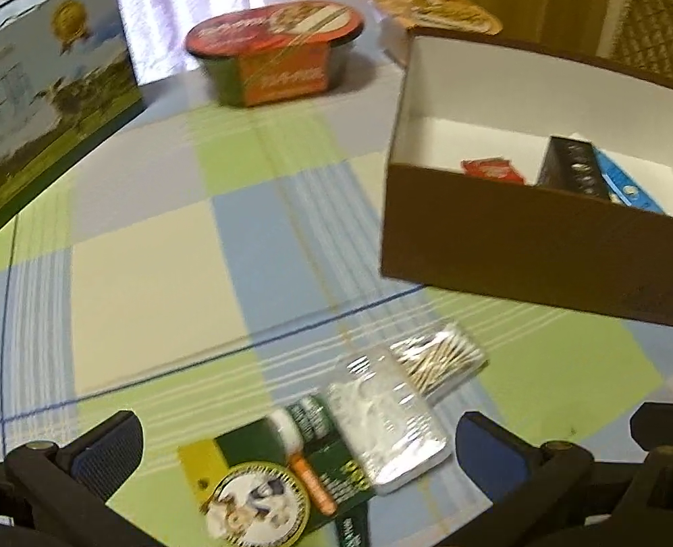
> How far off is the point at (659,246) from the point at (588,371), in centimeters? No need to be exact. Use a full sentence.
In the real scene, the point at (588,371) and the point at (659,246) are separated by 11 centimetres, point to point.
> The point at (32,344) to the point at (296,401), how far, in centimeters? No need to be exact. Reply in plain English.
Straight-line distance, the point at (32,344) to the point at (296,401): 24 centimetres.
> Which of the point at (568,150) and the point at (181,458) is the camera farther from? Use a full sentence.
Of the point at (568,150) and the point at (181,458), the more distant from the viewpoint is the point at (568,150).
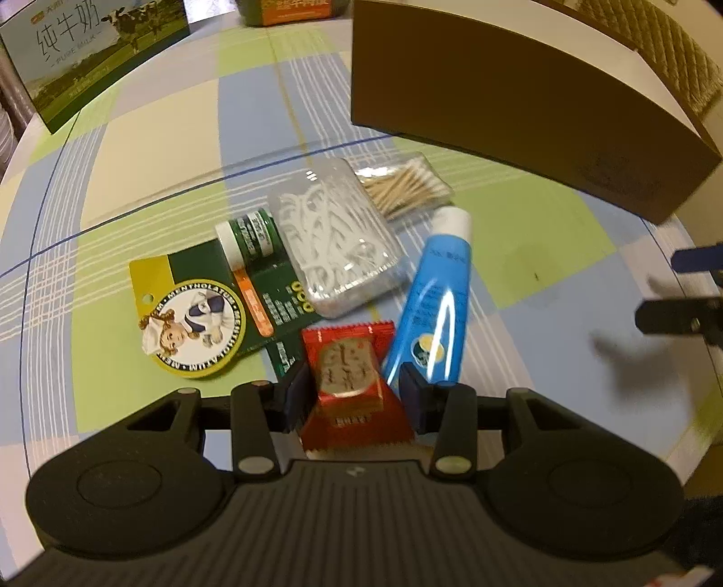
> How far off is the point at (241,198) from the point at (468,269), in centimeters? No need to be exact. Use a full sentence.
In the real scene, the point at (468,269) and the point at (241,198) are separated by 17 centimetres, point to point.
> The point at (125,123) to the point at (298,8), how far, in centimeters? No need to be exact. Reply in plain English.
Straight-line distance, the point at (125,123) to the point at (298,8): 29 centimetres.
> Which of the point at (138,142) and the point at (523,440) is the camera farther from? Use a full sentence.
Of the point at (138,142) and the point at (523,440), the more distant from the viewpoint is the point at (138,142).
